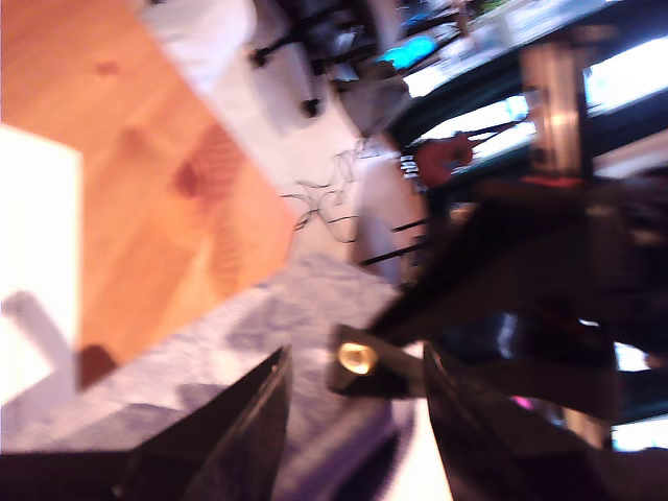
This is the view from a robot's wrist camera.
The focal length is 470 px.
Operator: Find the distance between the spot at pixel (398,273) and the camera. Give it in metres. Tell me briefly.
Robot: The depth of the spot at pixel (398,273) is 2.7 m.
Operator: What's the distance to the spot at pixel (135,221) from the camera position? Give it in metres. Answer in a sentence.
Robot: In this image, the depth of the spot at pixel (135,221) is roughly 0.3 m.
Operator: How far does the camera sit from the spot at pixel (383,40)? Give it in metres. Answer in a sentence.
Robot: The distance from the camera to the spot at pixel (383,40) is 2.2 m.
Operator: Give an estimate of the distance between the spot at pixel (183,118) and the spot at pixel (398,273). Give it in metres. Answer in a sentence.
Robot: Measured in 3D, the distance from the spot at pixel (183,118) to the spot at pixel (398,273) is 2.4 m.
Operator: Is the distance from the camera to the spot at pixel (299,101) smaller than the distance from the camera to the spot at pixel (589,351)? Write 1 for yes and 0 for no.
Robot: 0
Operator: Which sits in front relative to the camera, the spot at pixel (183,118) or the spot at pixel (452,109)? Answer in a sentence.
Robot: Looking at the spot at pixel (183,118) and the spot at pixel (452,109), what sits nearer the lens is the spot at pixel (183,118).
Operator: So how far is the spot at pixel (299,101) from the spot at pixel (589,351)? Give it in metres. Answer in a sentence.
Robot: From the spot at pixel (299,101) to the spot at pixel (589,351) it is 2.4 m.
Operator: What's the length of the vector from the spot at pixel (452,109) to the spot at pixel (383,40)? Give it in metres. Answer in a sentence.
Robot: The spot at pixel (383,40) lies at a distance from the spot at pixel (452,109) of about 1.2 m.
